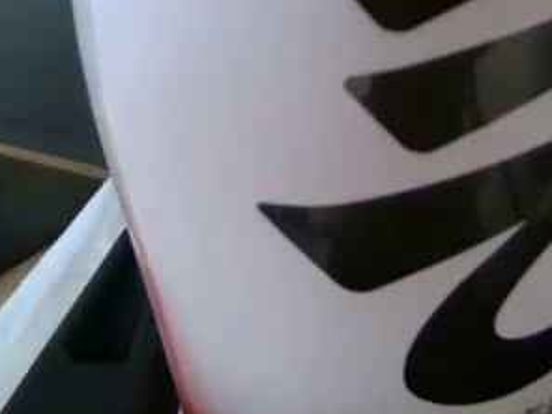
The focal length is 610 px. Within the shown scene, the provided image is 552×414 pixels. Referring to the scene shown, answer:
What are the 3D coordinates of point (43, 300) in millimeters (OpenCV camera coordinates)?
(-84, 34, 228)

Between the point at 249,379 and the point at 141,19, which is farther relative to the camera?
the point at 249,379

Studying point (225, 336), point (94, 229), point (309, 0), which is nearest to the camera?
point (309, 0)

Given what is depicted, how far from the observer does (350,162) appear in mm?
52

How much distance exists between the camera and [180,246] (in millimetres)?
63

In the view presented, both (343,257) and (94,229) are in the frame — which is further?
(94,229)

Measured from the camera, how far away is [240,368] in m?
0.070

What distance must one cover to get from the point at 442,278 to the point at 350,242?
0.033ft

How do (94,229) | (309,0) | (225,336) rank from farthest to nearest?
(94,229) → (225,336) → (309,0)

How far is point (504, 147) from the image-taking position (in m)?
0.052

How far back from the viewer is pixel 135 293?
0.313ft

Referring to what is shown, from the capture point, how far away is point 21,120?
1.208 feet

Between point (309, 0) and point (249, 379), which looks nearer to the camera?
point (309, 0)

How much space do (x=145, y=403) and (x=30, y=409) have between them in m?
0.013

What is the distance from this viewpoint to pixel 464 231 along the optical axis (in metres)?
0.056

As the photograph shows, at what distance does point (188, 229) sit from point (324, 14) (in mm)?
25

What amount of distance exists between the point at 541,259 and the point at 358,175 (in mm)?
22

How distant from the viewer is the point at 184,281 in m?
0.066

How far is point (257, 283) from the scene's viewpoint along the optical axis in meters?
0.061

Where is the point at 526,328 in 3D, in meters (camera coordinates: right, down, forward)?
(0.027, 0.013, 0.064)

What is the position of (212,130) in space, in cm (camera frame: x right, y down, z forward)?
(-0.5, -0.7, 5.3)

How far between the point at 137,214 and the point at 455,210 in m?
0.032
